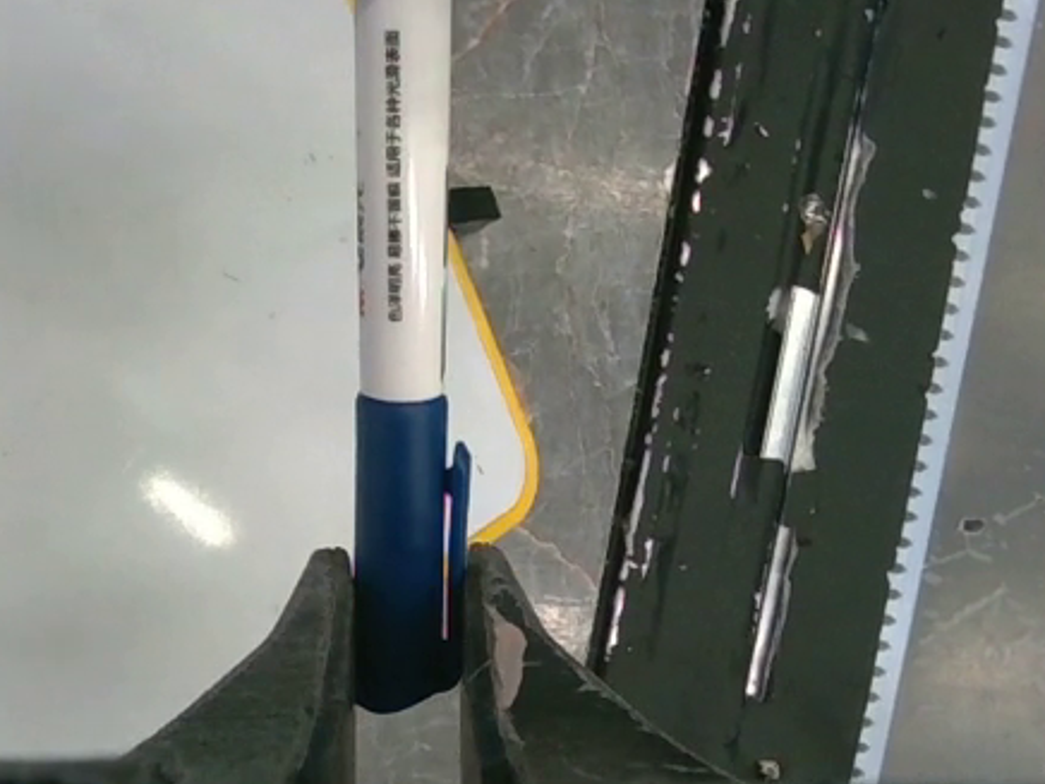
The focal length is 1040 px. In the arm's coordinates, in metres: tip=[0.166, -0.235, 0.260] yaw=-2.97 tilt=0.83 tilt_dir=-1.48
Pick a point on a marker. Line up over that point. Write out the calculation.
Marker: at (406, 634)
Going straight down, the gripper lands at: (412, 569)
Error right in the picture ≈ -0.002 m
Error up in the picture ≈ -0.003 m
Picture right, in the arm's axes = (cos(yaw), sin(yaw)) = (cos(-2.97), sin(-2.97)) = (-0.985, -0.171)
Picture up, in the arm's axes = (-sin(yaw), cos(yaw)) = (0.171, -0.985)
Move = error right × picture right + error up × picture up = -0.002 × (-0.985, -0.171) + (-0.003) × (0.171, -0.985) = (0.001, 0.003) m
Goal = tip + move = (0.166, -0.235) + (0.001, 0.003) = (0.167, -0.232) m
Distance to move = √(0.001² + 0.003²) = 0.003 m
Lined up before the move (within 0.02 m)? 0.003 < 0.02, so yes
